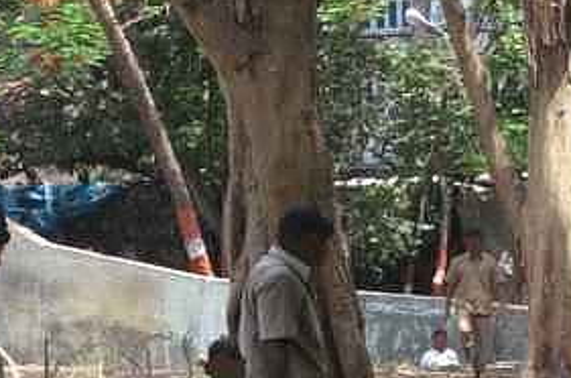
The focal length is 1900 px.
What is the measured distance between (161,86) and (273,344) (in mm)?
18291

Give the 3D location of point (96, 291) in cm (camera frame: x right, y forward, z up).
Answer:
(-197, 1990, -107)

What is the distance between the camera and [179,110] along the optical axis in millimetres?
25703

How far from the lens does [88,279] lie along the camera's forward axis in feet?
65.5

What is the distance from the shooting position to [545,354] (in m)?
16.7

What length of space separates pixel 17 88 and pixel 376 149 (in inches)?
199

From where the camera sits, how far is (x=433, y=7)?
29.3 meters

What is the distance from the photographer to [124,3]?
24.5 metres

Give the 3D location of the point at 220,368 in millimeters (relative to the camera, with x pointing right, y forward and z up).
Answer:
(-301, 8818, -832)

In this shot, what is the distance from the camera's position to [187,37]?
25.2m

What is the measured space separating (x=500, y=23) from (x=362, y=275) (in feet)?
14.0

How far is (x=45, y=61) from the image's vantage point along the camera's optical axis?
2353 cm

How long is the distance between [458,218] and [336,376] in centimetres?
1871

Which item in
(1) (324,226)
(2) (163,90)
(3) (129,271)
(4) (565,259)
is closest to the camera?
(1) (324,226)

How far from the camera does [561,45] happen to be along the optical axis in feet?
53.9

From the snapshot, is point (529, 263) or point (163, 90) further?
point (163, 90)

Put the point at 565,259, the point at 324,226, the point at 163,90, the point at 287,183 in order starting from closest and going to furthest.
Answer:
the point at 324,226 < the point at 287,183 < the point at 565,259 < the point at 163,90

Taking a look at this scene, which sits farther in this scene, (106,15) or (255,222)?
(106,15)

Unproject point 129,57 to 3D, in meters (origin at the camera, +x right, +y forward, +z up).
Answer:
(-1.70, 20.60, 1.42)

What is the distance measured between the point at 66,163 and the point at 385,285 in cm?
563

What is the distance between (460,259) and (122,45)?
4329mm

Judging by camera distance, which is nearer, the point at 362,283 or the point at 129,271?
the point at 129,271

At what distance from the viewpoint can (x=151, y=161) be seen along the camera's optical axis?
2620 centimetres
